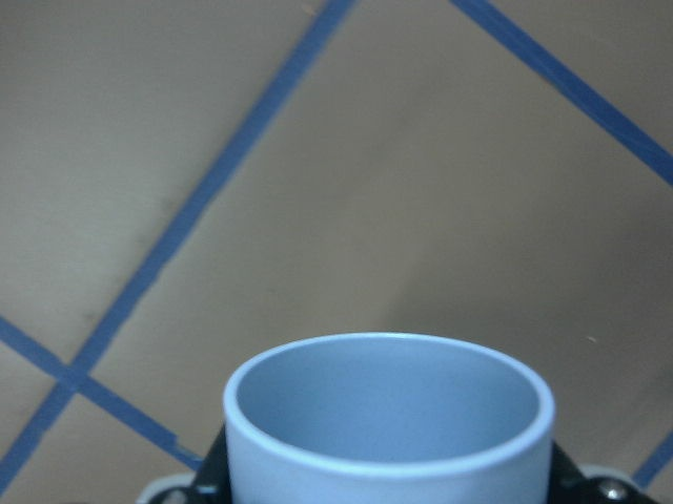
[INFO] the point at [468, 215] camera depth: 0.218m
[INFO] depth at the point at [35, 36]: 0.208m
[INFO] camera range to the point at [82, 98]: 0.211m
